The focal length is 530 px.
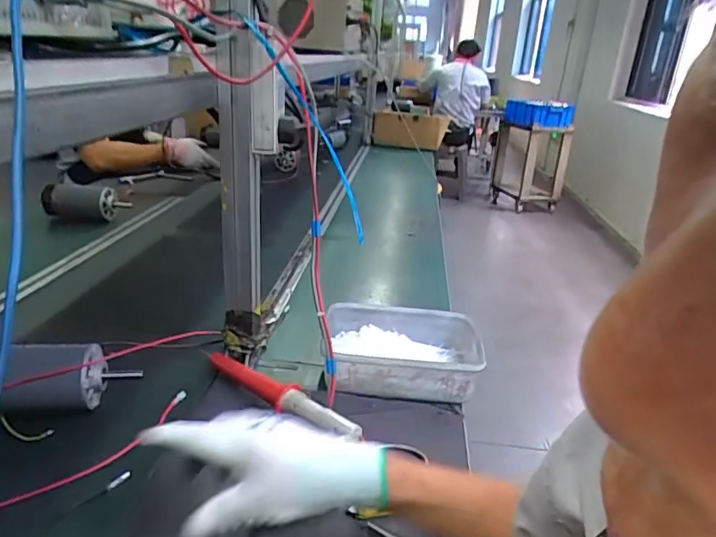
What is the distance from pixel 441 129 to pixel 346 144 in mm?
518

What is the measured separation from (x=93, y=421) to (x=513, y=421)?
172.5 cm

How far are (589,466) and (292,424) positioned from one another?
235mm

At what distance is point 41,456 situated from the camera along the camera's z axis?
2.075 feet

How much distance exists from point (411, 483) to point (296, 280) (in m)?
0.692

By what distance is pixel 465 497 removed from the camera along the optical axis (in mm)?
397

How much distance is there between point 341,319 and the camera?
815 mm

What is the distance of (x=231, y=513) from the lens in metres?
0.380

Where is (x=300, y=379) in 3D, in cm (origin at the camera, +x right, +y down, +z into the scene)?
(-8.3, 16.0, 75.8)

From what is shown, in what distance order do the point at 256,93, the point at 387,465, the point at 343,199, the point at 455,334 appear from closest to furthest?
the point at 387,465 → the point at 256,93 → the point at 455,334 → the point at 343,199

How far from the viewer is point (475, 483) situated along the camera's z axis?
0.403 m

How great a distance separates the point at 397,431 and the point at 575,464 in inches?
14.97

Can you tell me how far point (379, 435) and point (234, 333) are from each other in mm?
248

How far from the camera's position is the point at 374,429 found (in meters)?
0.634

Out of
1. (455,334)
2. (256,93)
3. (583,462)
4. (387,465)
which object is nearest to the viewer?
(583,462)

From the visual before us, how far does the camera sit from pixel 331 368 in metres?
0.681

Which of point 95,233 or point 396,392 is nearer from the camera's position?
point 396,392

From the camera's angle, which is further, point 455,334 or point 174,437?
point 455,334

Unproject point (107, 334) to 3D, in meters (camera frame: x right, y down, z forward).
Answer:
(-0.442, 0.116, 0.929)

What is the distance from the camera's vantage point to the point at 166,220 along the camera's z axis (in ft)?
4.597

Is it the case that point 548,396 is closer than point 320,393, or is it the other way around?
point 320,393

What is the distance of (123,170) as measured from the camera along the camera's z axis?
189.5cm

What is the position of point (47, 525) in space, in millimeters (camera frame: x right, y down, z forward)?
(-294, 243, 498)
